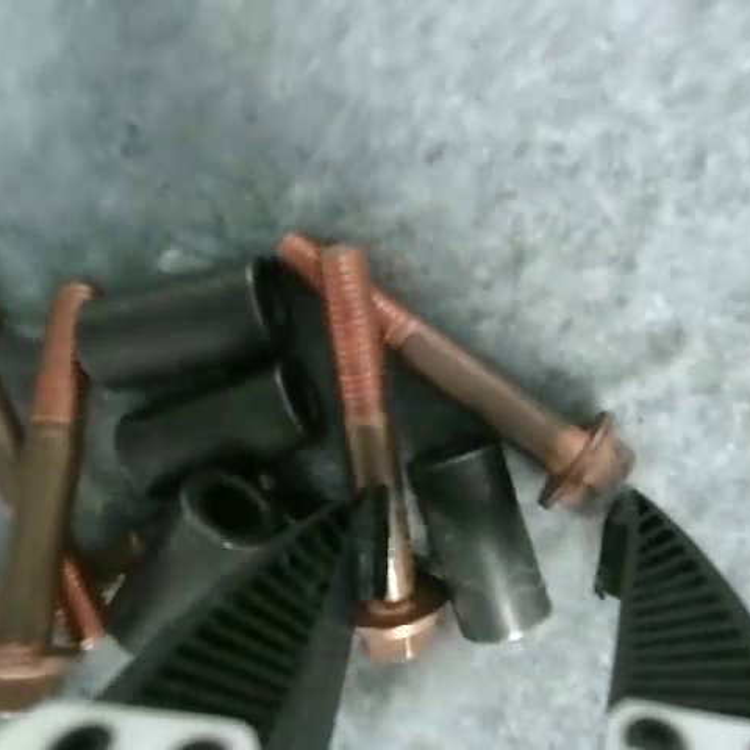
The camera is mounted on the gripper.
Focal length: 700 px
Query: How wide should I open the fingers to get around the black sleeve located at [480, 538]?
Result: around 1.9 centimetres
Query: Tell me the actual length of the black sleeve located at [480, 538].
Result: around 3.6 centimetres
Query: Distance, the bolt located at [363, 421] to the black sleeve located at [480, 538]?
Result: around 2.9 centimetres
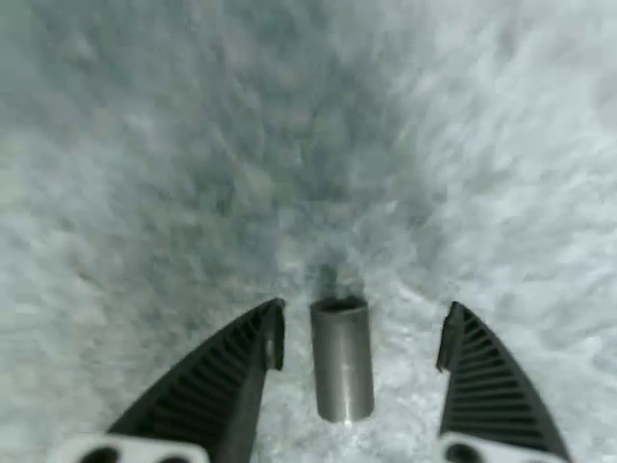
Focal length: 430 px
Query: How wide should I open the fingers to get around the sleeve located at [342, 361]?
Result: around 1.7 centimetres
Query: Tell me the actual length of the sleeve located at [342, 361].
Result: around 3.6 centimetres
